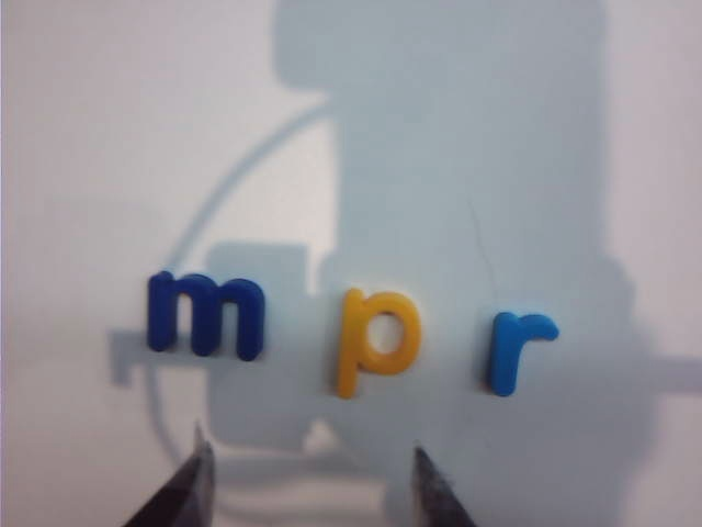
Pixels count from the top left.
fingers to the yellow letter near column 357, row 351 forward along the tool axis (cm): 4.6
